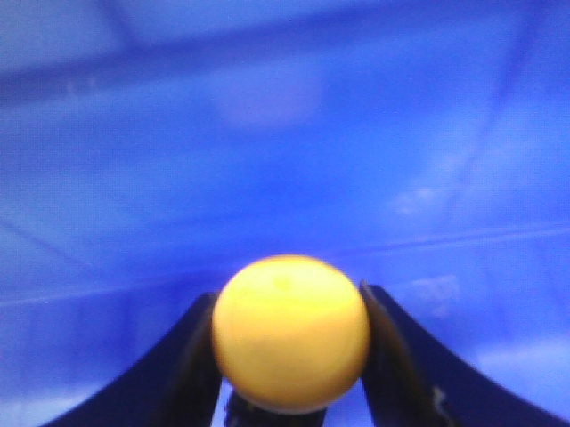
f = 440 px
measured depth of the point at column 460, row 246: 18.2cm
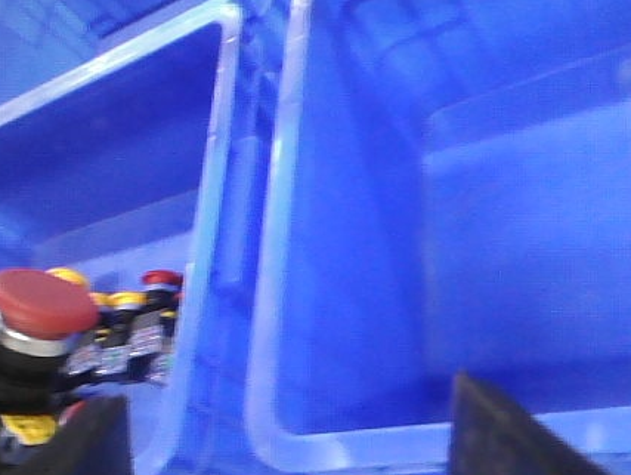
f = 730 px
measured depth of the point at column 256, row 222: 42.7cm
